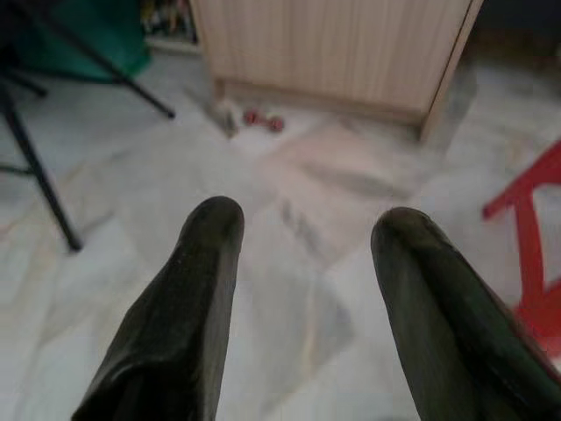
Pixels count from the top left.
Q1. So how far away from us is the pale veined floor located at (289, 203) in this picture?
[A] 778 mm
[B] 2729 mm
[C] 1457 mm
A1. [A]

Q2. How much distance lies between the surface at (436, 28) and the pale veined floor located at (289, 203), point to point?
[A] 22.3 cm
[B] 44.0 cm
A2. [B]

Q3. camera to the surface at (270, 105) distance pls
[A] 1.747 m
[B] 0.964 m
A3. [B]

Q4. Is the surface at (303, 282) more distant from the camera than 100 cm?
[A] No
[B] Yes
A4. [A]

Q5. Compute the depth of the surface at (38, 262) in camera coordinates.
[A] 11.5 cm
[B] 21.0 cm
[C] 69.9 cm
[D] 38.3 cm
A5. [C]

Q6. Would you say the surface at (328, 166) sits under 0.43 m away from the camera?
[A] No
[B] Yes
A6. [A]

